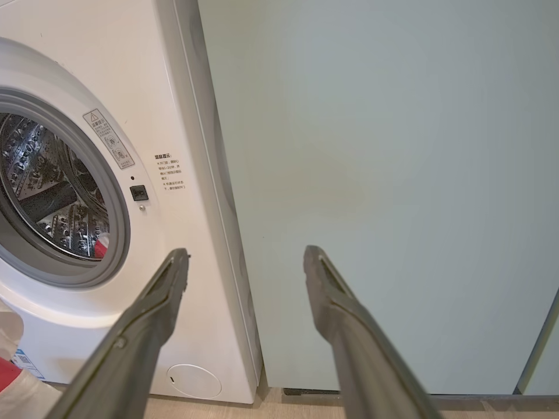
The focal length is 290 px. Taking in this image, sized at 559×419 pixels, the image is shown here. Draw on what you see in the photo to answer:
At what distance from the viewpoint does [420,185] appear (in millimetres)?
342

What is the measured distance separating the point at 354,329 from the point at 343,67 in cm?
28.1

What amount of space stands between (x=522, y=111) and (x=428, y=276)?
21.3 centimetres

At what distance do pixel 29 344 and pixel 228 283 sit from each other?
1.684 ft

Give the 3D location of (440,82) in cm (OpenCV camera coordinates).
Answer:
(15.8, -12.6, 29.6)

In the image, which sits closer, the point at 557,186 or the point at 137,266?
the point at 557,186

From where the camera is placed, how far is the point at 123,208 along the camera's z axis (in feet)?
1.282

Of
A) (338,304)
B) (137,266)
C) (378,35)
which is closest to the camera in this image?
(338,304)

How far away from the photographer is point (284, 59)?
28.9 cm

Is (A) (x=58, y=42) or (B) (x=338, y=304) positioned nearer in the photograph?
(B) (x=338, y=304)

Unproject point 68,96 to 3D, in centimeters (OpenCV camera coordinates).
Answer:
(-26.1, -14.1, 31.7)

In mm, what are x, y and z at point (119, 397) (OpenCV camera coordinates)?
(-32, 37, 52)

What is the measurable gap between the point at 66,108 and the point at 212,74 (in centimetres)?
20.2

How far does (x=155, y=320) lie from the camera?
0.071 metres

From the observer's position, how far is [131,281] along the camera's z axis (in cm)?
45.1

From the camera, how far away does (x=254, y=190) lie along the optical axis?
0.350 m

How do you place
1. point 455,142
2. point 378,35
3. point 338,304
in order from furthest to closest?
point 455,142
point 378,35
point 338,304

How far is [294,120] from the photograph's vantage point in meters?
0.314

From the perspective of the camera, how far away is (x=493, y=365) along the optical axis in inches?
18.22

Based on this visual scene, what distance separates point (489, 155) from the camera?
1.066 ft

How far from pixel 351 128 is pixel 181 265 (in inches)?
10.70

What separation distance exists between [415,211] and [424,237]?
3.9cm

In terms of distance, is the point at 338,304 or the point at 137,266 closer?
the point at 338,304
